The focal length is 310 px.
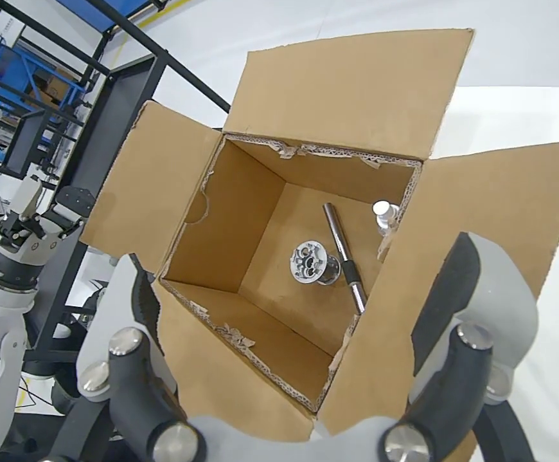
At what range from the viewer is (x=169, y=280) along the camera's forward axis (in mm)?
460

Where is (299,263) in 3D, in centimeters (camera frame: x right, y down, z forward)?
(2.6, 4.9, 42.5)

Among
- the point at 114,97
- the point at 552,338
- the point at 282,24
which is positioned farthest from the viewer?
the point at 282,24

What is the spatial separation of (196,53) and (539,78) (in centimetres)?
229.8

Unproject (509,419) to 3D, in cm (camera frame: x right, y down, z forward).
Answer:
(5.6, 4.7, 7.1)

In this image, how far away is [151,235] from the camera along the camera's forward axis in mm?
454

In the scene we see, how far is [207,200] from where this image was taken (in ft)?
1.54

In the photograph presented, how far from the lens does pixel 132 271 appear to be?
10.7cm

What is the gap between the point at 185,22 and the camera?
2753 millimetres

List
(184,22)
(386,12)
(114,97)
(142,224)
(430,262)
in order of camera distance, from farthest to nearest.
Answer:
(184,22) → (386,12) → (114,97) → (142,224) → (430,262)

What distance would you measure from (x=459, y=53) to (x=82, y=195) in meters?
0.53

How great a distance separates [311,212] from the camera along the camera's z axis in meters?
0.51

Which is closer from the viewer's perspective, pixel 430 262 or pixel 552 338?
pixel 430 262

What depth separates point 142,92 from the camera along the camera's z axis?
764 millimetres

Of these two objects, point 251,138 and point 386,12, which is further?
point 386,12

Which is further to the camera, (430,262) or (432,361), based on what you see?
(430,262)

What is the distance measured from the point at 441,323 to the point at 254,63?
1.460ft

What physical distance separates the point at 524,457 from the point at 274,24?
7.438 ft

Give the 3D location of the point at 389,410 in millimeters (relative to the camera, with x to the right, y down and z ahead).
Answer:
(71, 119, 200)

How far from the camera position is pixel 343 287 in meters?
0.43

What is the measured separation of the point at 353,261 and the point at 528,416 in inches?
9.63

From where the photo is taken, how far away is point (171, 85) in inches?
96.62

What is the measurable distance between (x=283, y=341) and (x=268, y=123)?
0.885 feet
